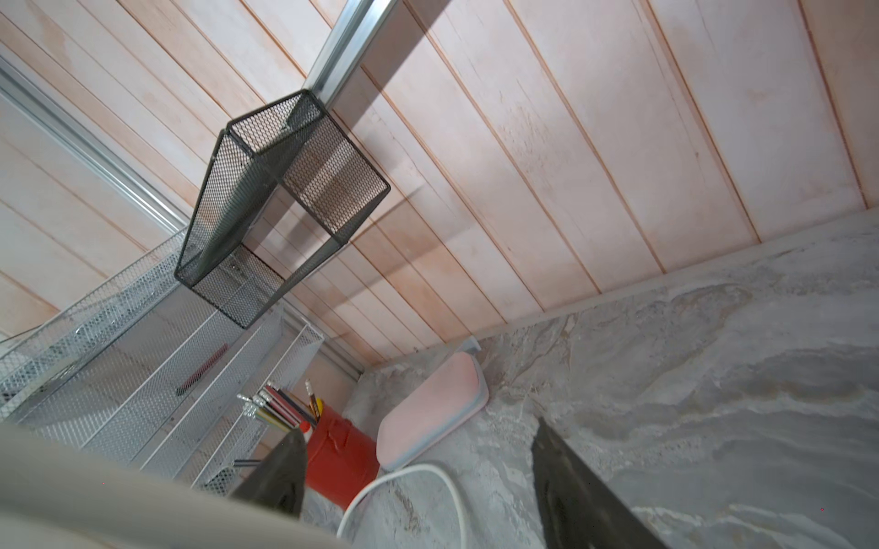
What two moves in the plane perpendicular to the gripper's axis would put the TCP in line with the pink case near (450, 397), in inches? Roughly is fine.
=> Right 1 inch, down 9 inches.
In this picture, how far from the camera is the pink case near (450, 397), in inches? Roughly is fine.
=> ~15 inches.
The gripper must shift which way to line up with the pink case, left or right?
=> Right.
